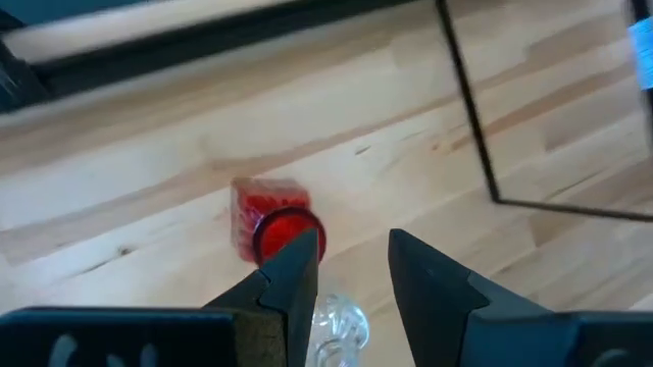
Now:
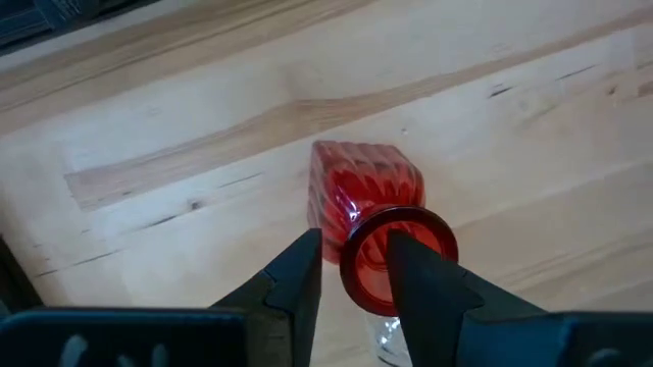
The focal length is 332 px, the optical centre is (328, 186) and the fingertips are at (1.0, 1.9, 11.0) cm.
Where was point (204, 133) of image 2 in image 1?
[137, 188]
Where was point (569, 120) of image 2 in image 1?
[411, 168]
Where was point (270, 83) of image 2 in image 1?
[190, 149]
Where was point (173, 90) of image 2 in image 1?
[107, 157]
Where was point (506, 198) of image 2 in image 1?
[377, 226]
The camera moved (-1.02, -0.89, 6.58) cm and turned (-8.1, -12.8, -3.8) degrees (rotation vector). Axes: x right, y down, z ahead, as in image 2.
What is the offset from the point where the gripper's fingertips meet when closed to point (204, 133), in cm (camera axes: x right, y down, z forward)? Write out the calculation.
In image 1: (137, 188)
Lens distortion: small, but the parallax is too slight for a reliable depth
Depth ≈ 19.2 cm
Right of the camera = (x - centre x) · depth / focal length = (204 - 328) · 19.2 / 332 = -7.2 cm
Down from the camera = (y - centre y) · depth / focal length = (133 - 186) · 19.2 / 332 = -3.1 cm
From the fingertips = (right, down, depth) - fingertips = (-7.2, -3.1, 19.2) - (1.0, 1.9, 11.0) = (-8.2, -5.0, 8.2) cm
Would the fingertips close on that exact spot? no
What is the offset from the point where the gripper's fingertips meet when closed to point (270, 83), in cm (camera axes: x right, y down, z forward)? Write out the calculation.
In image 1: (190, 149)
Lens distortion: small
Without the rotation = (190, 149) rotated by (8.1, 12.8, 3.8) degrees = (273, 98)
Parallax in y = 98 - 83 = 15 px
Pixels from centre = 98 - 186 = -88 px
Depth = (focal length · move down - pixels from centre · move ahead) / parallax = (332 · (-0.89) - (-88) · 6.58) / 15 = (-295.48 - (-579.04)) / 15 = 283.56 / 15 = 18.9 cm
Right of the camera = (x - centre x) · depth / focal length = (270 - 328) · 18.9 / 332 = -3.3 cm
Down from the camera = (y - centre y) · depth / focal length = (83 - 186) · 18.9 / 332 = -5.9 cm
From the fingertips = (right, down, depth) - fingertips = (-3.3, -5.9, 18.9) - (1.0, 1.9, 11.0) = (-4.3, -7.8, 7.9) cm
Would the fingertips close on that exact spot? no
